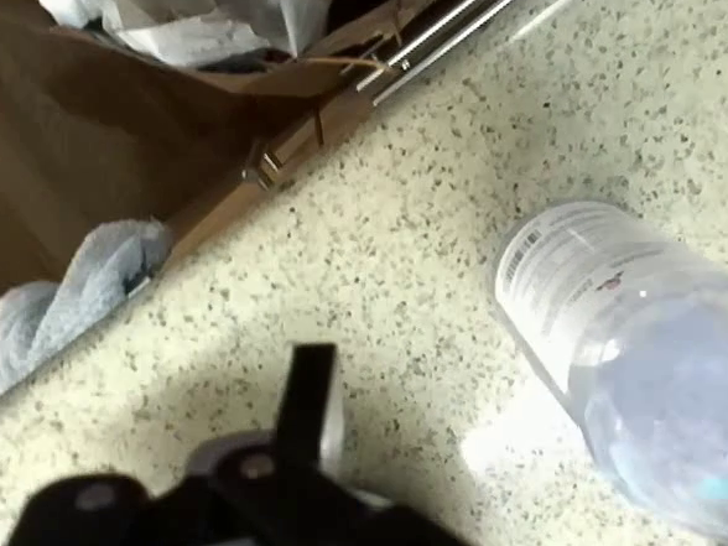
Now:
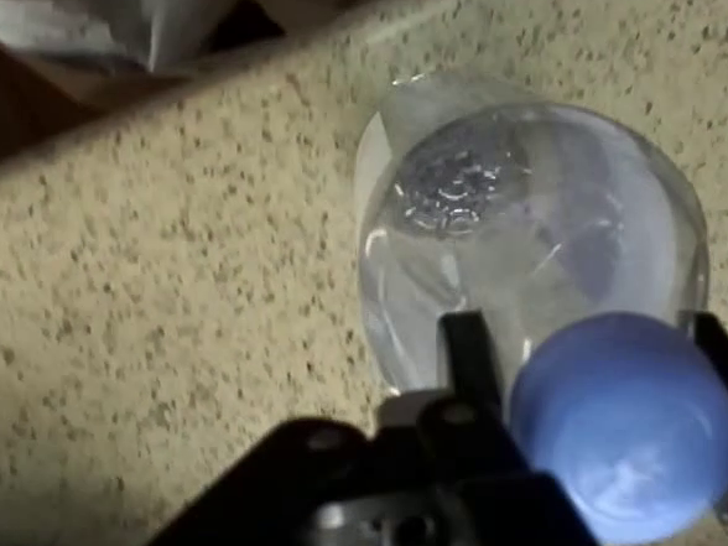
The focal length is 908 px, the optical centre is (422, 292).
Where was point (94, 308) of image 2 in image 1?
[350, 297]
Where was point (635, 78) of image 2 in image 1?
out of view
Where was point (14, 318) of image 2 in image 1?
[293, 317]
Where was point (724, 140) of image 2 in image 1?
out of view
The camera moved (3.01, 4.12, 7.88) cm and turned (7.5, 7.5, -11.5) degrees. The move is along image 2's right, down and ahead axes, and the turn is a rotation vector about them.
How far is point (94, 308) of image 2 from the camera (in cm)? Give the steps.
Same point in image 1: (350, 297)
Lens distortion: small
Without the rotation = (350, 297) rotated by (-7.5, -7.5, 11.5) degrees = (216, 390)
Disparity in x = 216 − 94 = 122 px
Pixels from centre = 216 − 422 = -206 px
Depth = (focal length × move right − pixels from centre × move ahead) / disparity = (908 × 3.01 − (-206) × 7.88) / 122 = (2733.08 − (-1623.28)) / 122 = 4356.36 / 122 = 35.7 cm
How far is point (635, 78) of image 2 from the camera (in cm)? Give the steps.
Same point in image 1: out of view, so can't triangulate
Depth ≈ 38.6 cm
